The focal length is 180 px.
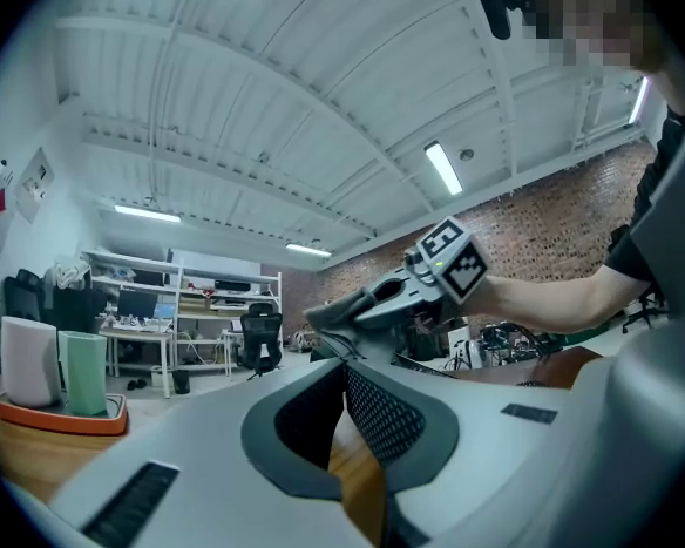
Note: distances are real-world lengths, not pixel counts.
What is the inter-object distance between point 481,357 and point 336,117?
2900 millimetres

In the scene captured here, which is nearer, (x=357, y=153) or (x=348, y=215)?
(x=357, y=153)

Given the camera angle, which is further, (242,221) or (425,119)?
(242,221)

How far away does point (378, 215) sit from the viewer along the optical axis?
3.55 metres

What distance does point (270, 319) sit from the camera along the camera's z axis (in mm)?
1900

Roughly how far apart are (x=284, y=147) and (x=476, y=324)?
3.82 m

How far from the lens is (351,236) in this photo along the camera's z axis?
4343mm

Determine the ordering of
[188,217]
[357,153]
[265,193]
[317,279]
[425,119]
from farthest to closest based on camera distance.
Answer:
[317,279] > [188,217] > [265,193] > [357,153] > [425,119]

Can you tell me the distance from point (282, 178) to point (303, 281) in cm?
388.2

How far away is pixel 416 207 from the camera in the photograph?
324.1 centimetres

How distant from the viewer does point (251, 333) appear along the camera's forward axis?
5.721ft

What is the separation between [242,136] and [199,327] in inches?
158.60

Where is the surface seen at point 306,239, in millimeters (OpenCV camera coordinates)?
(-892, -847, 4312)

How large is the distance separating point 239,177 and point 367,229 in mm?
2805

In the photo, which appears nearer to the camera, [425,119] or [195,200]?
[425,119]

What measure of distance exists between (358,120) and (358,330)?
2.24 metres

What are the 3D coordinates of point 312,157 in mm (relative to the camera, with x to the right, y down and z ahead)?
(-394, -1506, 2034)

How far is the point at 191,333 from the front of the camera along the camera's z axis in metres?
2.44

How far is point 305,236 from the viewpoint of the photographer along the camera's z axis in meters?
4.13

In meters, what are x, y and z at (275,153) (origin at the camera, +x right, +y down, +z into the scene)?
(-0.846, -1.501, 1.874)

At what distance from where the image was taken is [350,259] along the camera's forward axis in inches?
180.68

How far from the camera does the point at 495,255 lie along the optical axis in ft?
7.86

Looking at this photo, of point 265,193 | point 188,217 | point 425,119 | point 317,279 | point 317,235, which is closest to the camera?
point 425,119
